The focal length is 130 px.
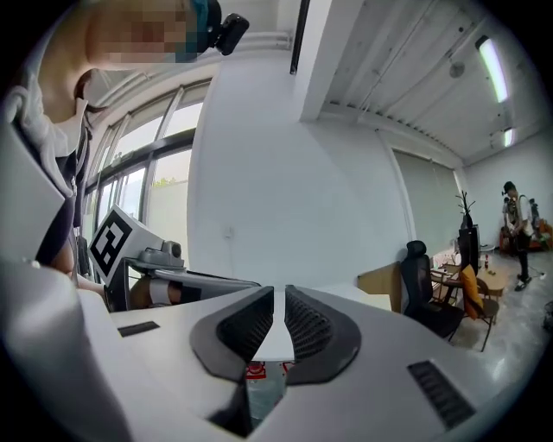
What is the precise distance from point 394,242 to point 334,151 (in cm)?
115.0

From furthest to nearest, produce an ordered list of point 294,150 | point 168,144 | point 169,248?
1. point 168,144
2. point 294,150
3. point 169,248

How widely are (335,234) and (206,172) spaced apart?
1.279 m

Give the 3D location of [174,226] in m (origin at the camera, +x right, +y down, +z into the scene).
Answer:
(-1.110, 0.063, 1.178)

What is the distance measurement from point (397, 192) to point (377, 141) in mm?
725

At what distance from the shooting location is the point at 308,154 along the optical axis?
1162 millimetres

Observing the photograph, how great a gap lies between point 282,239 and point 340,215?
22.32 inches

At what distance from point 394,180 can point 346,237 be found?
1.024 meters

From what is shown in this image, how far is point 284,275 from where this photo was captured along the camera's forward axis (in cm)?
98.1

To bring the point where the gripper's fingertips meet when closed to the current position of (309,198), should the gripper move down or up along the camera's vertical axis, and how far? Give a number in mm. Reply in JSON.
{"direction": "up", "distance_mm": 247}

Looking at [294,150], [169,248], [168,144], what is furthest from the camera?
[168,144]

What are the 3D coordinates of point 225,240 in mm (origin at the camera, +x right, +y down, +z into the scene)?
(-416, 158, 993)

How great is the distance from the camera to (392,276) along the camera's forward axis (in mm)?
1014

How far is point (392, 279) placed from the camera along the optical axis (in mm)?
1008

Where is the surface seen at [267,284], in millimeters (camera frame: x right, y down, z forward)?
(-83, 501, 961)

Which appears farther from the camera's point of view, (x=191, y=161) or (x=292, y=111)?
(x=292, y=111)

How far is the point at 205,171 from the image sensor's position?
1.061 metres

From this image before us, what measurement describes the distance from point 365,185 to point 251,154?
117.9cm

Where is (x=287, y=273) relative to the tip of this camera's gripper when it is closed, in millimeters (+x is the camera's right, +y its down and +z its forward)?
(80, 363, 880)

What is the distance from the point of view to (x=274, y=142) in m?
1.152

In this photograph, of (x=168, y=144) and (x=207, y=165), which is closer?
(x=207, y=165)

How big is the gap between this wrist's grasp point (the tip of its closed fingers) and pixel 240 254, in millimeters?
949

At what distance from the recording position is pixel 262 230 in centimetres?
102.4

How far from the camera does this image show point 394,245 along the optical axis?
3.611 ft

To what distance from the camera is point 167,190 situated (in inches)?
49.45

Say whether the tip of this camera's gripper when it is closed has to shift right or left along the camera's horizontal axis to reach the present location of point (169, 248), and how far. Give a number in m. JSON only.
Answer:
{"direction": "left", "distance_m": 0.130}

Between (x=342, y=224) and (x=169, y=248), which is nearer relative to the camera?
(x=169, y=248)
